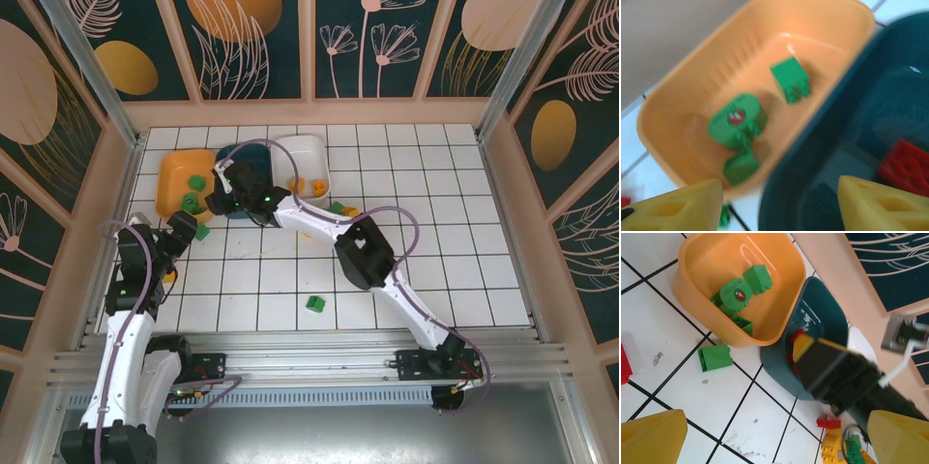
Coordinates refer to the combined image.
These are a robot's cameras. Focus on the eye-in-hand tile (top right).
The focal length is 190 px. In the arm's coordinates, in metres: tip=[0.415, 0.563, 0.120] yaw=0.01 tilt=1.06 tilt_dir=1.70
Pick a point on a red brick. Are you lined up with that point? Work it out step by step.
Red brick: at (906, 166)
Where the gripper would land if lowered straight down: (800, 211)
Error right in the picture ≈ 0.087 m
Error up in the picture ≈ 0.025 m
Picture right, in the arm's axes = (cos(yaw), sin(yaw)) = (cos(0.01), sin(0.01)) = (1.000, 0.010)
Picture up, in the arm's axes = (-sin(yaw), cos(yaw)) = (-0.010, 1.000)
Move = error right · picture right + error up · picture up = 0.087 · (1.000, 0.010) + 0.025 · (-0.010, 1.000) = (0.087, 0.026) m
Target = tip + move = (0.415, 0.563) + (0.087, 0.026) = (0.502, 0.589) m
Length of the move = √(0.087² + 0.026²) = 0.091 m
Lined up (within 0.02 m)? 0.091 ≥ 0.02, so no
